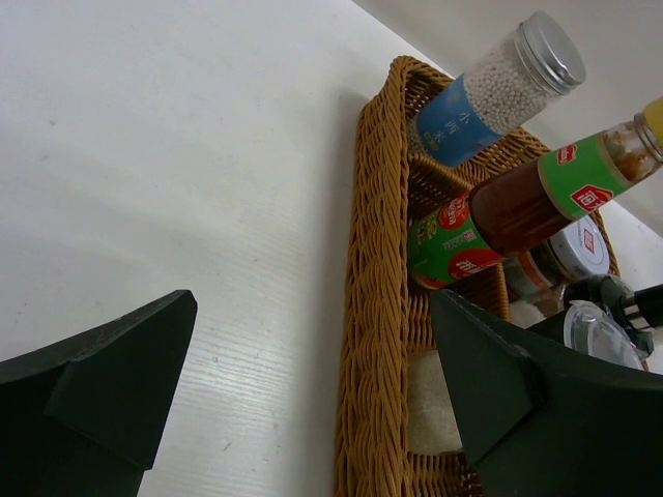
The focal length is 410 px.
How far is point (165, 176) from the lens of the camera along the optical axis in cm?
25.3

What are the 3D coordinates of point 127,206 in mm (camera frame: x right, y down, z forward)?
(-114, -28, 233)

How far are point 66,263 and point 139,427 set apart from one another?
5.26 inches

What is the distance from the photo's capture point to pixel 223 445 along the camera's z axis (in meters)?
0.210

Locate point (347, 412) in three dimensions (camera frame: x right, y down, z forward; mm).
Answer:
(14, 95, 242)

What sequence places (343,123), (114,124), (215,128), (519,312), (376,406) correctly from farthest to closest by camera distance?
(343,123), (519,312), (215,128), (114,124), (376,406)

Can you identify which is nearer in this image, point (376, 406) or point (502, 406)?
point (502, 406)

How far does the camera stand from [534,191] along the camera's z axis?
0.224 m

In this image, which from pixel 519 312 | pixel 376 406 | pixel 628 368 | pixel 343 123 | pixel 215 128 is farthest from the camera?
pixel 343 123

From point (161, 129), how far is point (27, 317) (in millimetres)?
140

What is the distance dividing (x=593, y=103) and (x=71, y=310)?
0.674 m

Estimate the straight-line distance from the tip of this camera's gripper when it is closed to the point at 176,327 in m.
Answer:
0.048

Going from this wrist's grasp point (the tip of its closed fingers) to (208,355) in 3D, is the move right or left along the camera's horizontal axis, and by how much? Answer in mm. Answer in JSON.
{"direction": "left", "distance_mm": 59}

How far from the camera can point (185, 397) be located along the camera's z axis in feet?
0.688

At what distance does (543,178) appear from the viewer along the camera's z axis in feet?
0.724

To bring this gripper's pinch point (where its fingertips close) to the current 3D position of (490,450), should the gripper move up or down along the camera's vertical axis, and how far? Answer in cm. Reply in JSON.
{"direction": "down", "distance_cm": 3.1}

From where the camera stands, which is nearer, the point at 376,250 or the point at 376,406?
the point at 376,406

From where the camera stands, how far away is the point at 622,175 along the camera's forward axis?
0.199 m

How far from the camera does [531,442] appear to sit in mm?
77

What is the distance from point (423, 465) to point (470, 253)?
142 millimetres

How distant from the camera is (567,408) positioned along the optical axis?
2.57 inches

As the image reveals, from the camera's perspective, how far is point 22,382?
6.8cm

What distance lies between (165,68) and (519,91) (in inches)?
9.82

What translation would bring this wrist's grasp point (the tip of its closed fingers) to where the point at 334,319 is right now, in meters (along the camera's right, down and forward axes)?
(0.012, 0.028, 0.129)

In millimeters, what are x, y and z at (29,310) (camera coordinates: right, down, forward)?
(-139, 26, 189)

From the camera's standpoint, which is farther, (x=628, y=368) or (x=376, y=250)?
(x=376, y=250)

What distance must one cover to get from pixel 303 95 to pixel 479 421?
0.315 metres
